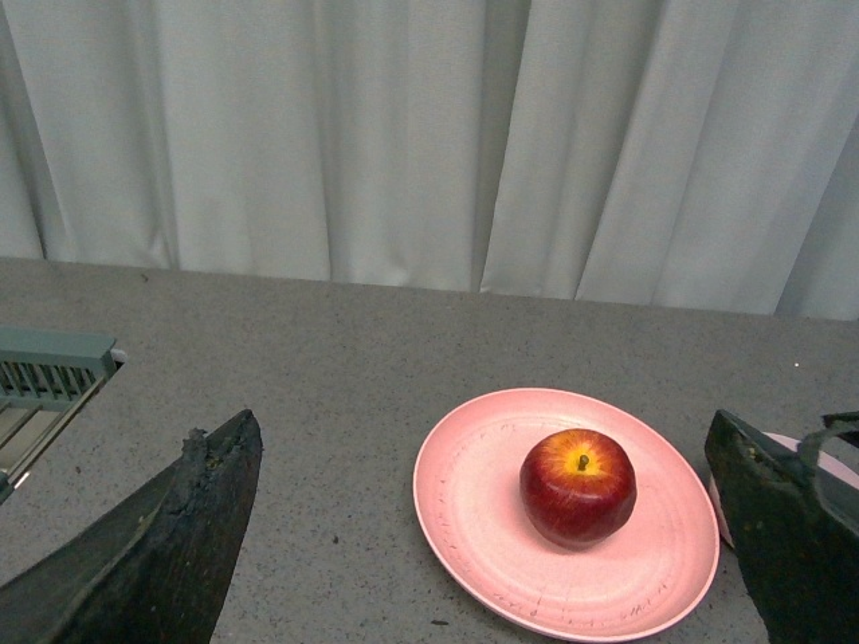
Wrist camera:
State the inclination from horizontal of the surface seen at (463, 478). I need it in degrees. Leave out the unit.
10
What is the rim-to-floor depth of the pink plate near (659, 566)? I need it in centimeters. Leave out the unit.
2.2
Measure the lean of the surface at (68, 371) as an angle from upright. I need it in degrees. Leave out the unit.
5
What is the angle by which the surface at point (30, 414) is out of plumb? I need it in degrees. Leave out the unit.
85
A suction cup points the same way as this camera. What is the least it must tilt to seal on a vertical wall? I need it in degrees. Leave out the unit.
33
